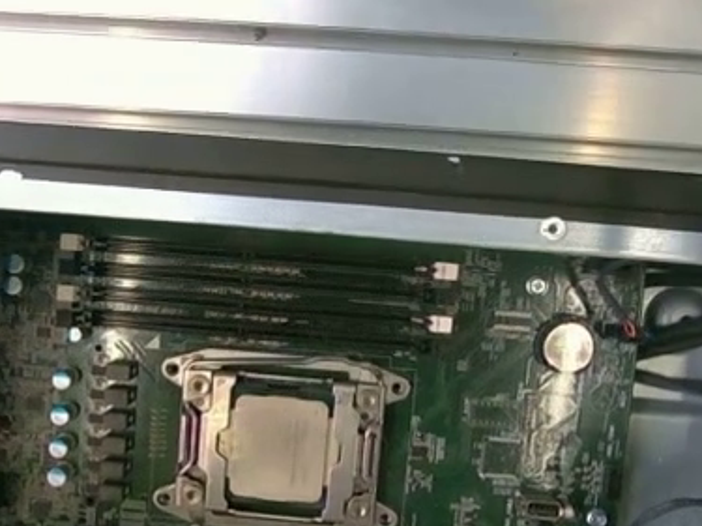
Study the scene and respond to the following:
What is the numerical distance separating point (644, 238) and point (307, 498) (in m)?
0.19

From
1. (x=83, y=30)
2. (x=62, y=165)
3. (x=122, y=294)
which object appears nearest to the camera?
(x=62, y=165)

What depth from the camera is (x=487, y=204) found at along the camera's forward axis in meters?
0.16

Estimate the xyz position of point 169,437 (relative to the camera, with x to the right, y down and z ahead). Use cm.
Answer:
(-7.7, 7.4, 30.7)

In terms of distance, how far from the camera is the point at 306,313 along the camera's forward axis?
307 mm

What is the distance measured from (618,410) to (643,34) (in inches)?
6.42

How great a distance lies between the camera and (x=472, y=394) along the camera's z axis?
0.31m

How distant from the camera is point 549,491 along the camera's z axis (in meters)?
0.31

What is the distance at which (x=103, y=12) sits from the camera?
329 mm

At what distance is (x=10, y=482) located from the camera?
0.997ft

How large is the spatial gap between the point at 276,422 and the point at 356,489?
0.04m

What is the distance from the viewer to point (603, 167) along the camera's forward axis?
16.1 centimetres

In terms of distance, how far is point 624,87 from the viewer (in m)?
0.34

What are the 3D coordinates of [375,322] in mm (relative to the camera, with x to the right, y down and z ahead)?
(10, 25, 308)

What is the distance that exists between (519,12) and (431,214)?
21.1cm

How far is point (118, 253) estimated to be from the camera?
0.30m

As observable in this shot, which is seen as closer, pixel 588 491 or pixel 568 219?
pixel 568 219

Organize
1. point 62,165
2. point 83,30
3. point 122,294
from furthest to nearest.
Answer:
point 83,30
point 122,294
point 62,165

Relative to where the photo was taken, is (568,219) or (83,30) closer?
(568,219)

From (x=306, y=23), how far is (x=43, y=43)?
0.383 ft

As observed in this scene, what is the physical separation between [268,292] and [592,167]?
17.2cm

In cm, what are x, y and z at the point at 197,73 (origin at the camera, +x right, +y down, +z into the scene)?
(-6.9, -8.4, 33.3)
